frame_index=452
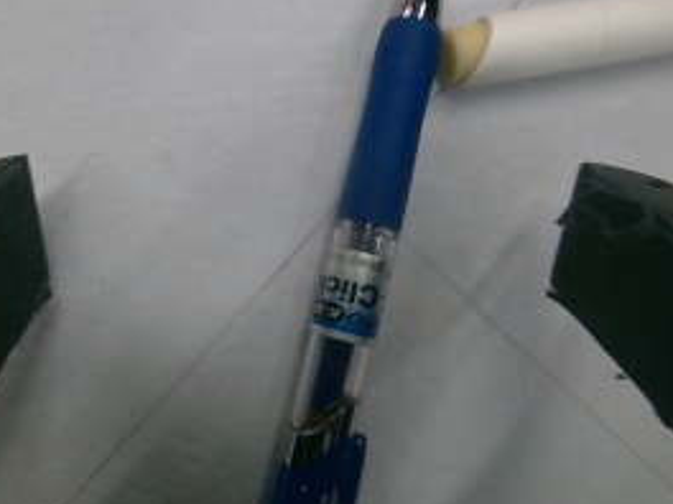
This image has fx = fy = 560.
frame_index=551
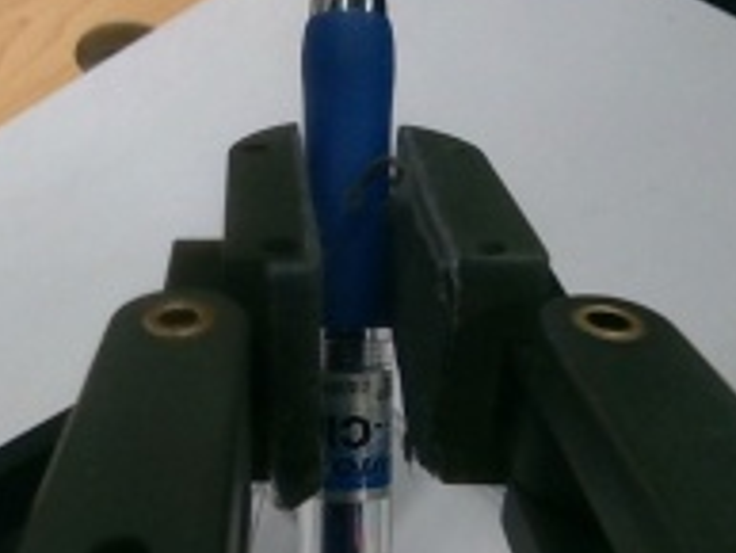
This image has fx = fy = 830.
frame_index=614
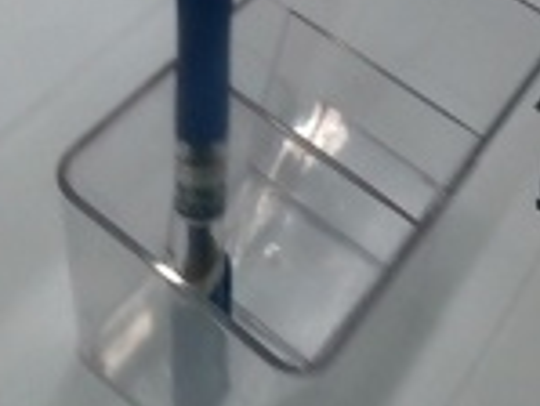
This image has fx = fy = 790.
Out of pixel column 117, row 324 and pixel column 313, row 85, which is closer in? Pixel column 117, row 324.
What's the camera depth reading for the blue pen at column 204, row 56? 15.4 cm.
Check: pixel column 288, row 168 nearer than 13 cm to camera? No.
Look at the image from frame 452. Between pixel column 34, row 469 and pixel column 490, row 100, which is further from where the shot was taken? Pixel column 490, row 100.
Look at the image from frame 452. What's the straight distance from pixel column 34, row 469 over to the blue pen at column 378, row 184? 7.8 cm.
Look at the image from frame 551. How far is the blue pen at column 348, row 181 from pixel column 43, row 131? 27.5 cm.
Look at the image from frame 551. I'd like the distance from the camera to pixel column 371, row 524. 10.4 cm.
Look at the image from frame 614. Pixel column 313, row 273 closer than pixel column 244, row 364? No.
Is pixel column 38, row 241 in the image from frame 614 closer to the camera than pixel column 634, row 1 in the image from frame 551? Yes.
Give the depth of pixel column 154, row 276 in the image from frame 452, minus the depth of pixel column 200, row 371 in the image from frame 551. 2.7 cm.
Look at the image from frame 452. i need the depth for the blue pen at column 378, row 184 9.5 cm.
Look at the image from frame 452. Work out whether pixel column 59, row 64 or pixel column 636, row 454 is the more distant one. Pixel column 636, row 454.
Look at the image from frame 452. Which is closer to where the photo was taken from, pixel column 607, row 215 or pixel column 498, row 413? Pixel column 607, row 215.
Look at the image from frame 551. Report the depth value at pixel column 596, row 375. 7.3 cm.
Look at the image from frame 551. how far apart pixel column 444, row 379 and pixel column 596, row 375 1.8 cm.
